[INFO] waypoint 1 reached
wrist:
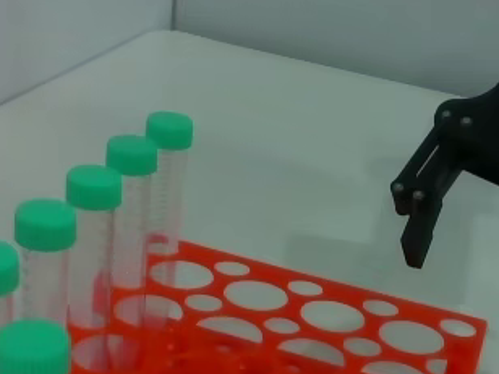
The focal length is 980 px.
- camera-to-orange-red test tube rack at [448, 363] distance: 409 millimetres
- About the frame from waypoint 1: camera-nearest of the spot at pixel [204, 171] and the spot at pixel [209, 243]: The spot at pixel [209, 243]
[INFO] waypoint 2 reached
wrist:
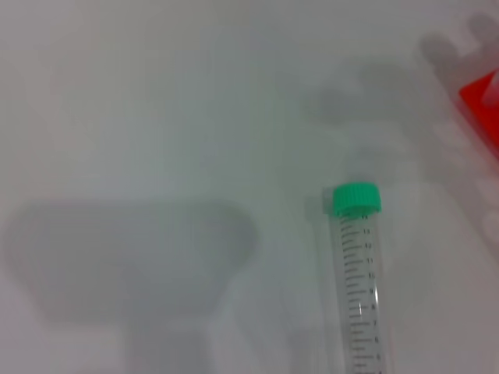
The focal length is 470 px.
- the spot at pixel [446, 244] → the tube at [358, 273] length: 47 millimetres
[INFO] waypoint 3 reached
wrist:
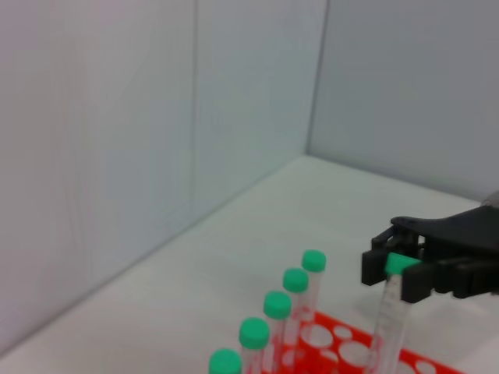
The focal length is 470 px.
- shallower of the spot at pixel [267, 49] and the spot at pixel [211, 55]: The spot at pixel [211, 55]
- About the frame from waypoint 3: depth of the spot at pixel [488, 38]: 716 millimetres
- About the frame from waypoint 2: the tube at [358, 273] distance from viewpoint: 213 millimetres
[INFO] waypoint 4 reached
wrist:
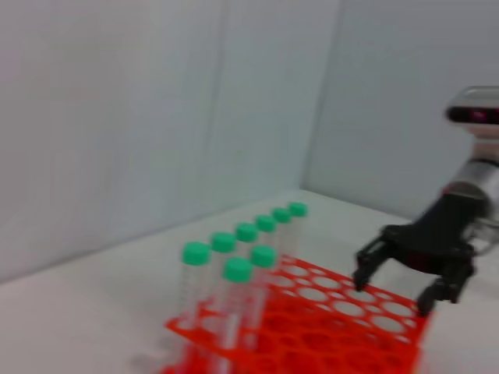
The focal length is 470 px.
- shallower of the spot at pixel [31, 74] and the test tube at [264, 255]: The test tube at [264, 255]
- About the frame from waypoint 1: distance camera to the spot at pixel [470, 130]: 439 millimetres
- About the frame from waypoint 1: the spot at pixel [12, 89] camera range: 742 millimetres
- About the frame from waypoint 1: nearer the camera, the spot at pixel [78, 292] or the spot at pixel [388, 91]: The spot at pixel [78, 292]
